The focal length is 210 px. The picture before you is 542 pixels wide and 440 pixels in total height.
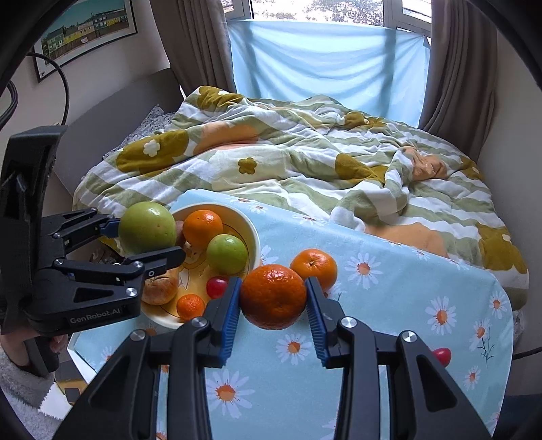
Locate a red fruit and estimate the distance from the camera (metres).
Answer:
[216, 287], 0.238 metres

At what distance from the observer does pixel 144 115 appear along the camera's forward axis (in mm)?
997

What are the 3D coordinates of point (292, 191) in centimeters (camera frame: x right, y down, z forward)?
(6.2, -11.7, 61.0)

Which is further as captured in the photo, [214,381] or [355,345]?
[214,381]

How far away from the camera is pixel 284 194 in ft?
1.936

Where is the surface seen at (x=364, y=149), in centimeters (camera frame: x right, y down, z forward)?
(38.2, -33.6, 75.1)

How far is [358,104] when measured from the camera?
3.656 feet

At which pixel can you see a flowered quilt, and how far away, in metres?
(305, 158), 0.670 metres

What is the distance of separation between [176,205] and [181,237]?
4.82 inches

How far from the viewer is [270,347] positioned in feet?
0.720

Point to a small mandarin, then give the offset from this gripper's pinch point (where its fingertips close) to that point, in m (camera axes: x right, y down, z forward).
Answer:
(191, 307), offset (-0.096, 0.054, 0.092)

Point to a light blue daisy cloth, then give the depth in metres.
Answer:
(389, 298), 0.236 metres

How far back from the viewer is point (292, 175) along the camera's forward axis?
0.671 m

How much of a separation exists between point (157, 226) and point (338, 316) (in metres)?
0.139

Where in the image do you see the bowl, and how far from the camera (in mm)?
[250, 226], 284 mm

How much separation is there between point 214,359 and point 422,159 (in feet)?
3.038

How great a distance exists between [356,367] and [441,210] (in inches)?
28.83

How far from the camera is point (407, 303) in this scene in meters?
0.226

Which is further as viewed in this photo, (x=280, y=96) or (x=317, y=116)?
(x=280, y=96)

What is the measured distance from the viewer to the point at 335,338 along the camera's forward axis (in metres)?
0.073

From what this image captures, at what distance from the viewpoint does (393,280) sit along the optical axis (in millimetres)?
250

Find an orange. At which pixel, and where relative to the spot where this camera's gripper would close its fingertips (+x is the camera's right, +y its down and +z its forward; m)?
(272, 296), offset (-0.001, -0.004, -0.028)
